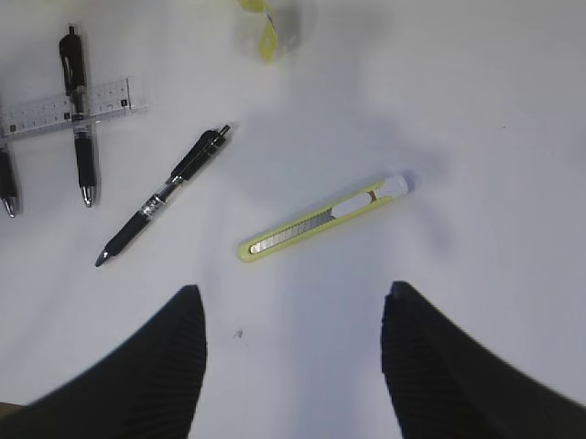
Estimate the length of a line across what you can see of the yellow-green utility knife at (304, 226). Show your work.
Physical size ≈ 12.7 cm
Edge pixels: (239, 256), (406, 181)
Size in pixels = √((406 − 239)² + (256 − 181)²) = 183 px
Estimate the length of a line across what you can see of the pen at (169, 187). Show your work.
Physical size ≈ 13.3 cm
Edge pixels: (107, 259), (223, 127)
Size in pixels = √((223 − 107)² + (259 − 127)²) = 176 px
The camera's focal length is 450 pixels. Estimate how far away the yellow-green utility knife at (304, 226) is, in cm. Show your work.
Distance = focal length × physical size / size in pixels = 450 × 12.7 / 183 = 31.2 cm
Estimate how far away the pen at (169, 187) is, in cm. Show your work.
Distance = focal length × physical size / size in pixels = 450 × 13.3 / 176 = 34.0 cm
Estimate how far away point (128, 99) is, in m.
0.353
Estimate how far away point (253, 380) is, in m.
0.319
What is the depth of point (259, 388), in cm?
31.7
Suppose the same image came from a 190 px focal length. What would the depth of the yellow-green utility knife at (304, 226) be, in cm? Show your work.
Distance = focal length × physical size / size in pixels = 190 × 12.7 / 183 = 13.2 cm
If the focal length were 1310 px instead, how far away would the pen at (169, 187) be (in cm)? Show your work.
Distance = focal length × physical size / size in pixels = 1310 × 13.3 / 176 = 99.0 cm
